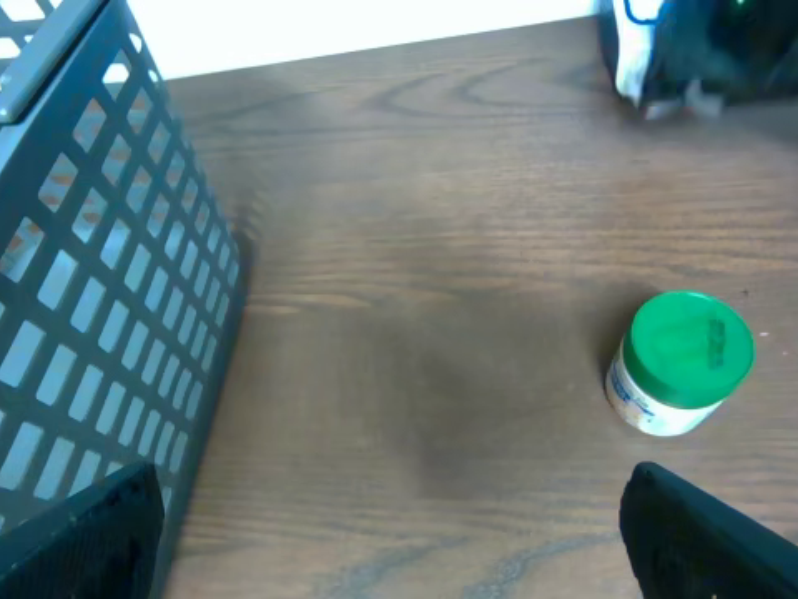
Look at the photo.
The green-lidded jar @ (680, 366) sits 29.6 centimetres from the camera.
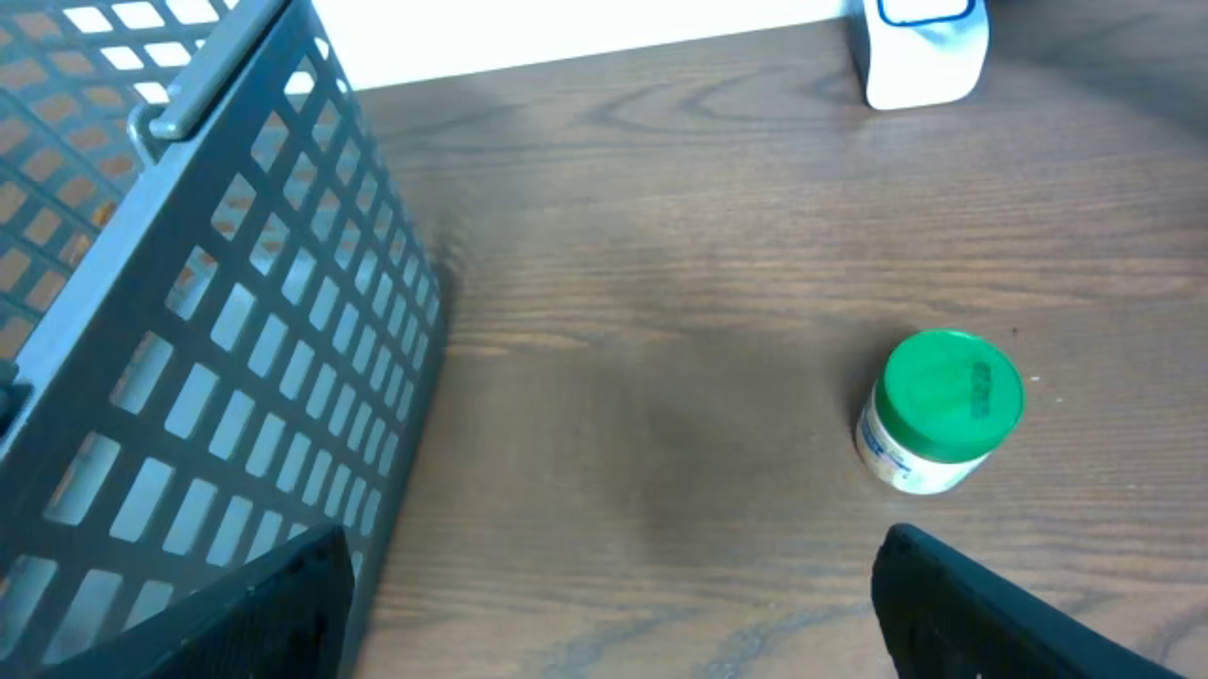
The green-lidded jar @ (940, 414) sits 29.6 centimetres from the camera.
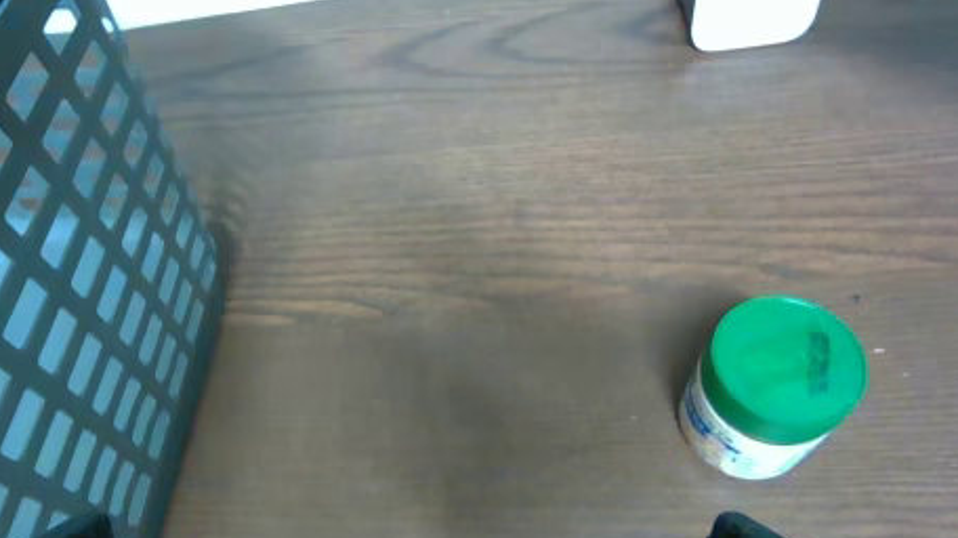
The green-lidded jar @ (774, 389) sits 29.7 centimetres from the camera.
